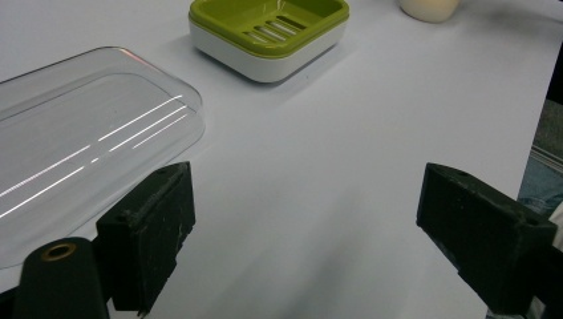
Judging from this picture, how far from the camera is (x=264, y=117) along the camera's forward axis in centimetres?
21.2

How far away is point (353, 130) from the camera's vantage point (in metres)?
0.217

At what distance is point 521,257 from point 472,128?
20.9 cm

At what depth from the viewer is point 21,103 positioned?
18.8 cm

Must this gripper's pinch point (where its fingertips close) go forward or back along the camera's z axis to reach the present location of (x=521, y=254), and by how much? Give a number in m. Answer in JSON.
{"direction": "back", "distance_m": 0.048}

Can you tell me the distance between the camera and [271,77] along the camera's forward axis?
22.2 centimetres

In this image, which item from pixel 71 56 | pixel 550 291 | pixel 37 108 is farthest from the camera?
pixel 71 56

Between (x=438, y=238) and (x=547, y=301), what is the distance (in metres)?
0.028

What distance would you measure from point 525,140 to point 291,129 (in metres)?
0.201

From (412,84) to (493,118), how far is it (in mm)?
75

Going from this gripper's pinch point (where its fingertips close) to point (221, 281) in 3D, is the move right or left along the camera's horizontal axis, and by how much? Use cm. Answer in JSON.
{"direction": "left", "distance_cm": 3.9}

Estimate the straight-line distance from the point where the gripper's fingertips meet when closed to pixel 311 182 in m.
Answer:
0.070

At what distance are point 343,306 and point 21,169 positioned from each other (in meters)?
0.187

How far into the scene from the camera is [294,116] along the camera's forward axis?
0.714ft

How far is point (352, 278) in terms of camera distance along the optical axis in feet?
0.487

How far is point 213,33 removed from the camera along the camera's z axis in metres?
0.219

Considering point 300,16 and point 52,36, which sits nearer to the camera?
point 52,36

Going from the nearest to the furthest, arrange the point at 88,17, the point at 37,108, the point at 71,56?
the point at 37,108, the point at 71,56, the point at 88,17

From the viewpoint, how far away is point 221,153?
0.612 ft

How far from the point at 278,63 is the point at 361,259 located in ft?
0.479

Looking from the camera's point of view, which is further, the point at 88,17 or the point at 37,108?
the point at 88,17

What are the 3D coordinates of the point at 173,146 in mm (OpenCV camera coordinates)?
(-69, -8, 183)

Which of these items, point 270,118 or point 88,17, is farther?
point 88,17

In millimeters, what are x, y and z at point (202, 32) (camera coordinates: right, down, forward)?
(-62, -99, 224)

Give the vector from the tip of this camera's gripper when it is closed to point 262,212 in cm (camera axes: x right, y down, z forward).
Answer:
(-2.1, 2.2, 5.1)

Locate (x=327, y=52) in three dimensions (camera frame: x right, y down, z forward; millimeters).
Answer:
(45, -105, 281)

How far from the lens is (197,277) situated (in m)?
0.138
